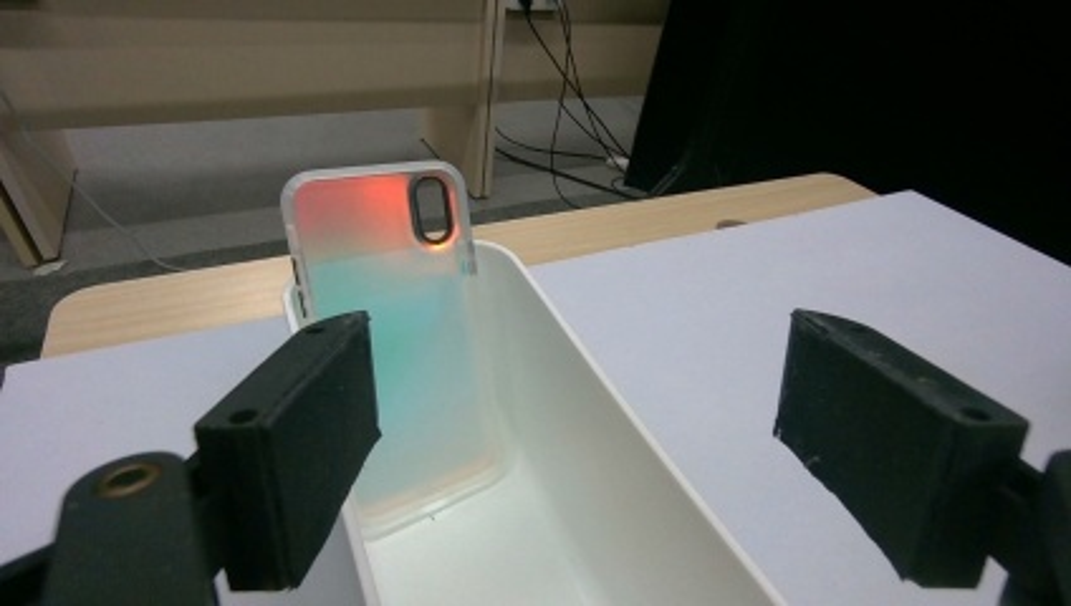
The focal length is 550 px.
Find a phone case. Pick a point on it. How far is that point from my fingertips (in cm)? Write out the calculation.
Where the fingertips would meet: at (580, 337), depth ≈ 11.4 cm
Phone case: at (380, 246), depth ≈ 22.6 cm
Forward = object depth - fingertip depth = 22.6 - 11.4 = 11.2 cm
Right of the fingertips ≈ -7.3 cm
Down from the fingertips ≈ -3.0 cm
Distance = √(forward² + right² + down²) = √(11.2² + (-7.3)² + (-3.0)²) = 13.7 cm
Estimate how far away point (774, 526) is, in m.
0.267
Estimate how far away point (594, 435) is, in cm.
19.7
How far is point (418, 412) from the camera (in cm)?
26.5
